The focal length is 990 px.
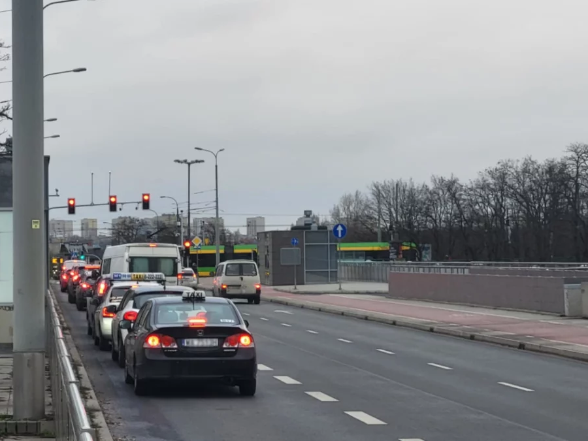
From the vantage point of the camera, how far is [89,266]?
157ft

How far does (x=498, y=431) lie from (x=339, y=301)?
3353cm

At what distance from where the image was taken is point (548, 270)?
4185 centimetres

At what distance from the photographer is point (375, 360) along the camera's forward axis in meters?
20.5

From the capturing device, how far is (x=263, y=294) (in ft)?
180

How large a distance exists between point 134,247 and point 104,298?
13.2 meters

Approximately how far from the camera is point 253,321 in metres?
33.2

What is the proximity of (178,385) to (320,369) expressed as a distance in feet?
11.8

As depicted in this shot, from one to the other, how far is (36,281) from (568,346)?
14575mm

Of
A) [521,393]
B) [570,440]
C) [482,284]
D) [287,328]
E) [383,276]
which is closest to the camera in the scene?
[570,440]

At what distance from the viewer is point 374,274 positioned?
71.8 metres

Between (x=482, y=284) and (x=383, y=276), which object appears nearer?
(x=482, y=284)

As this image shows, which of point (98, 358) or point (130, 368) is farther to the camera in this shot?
point (98, 358)

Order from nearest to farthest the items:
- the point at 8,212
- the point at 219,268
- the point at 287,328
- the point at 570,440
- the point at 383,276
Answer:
the point at 570,440 < the point at 8,212 < the point at 287,328 < the point at 219,268 < the point at 383,276

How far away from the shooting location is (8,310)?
19355 millimetres

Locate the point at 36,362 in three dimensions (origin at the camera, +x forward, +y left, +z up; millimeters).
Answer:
(10881, 2836, -1571)

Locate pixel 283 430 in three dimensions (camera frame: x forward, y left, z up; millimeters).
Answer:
(11727, 120, -2495)

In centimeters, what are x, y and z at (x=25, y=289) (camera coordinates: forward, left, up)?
(1101, 299, -77)

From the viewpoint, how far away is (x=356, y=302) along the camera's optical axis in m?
44.4

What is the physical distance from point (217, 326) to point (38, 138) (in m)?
4.50

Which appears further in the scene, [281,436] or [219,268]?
[219,268]

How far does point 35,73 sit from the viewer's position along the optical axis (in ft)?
36.5

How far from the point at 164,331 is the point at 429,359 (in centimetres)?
804
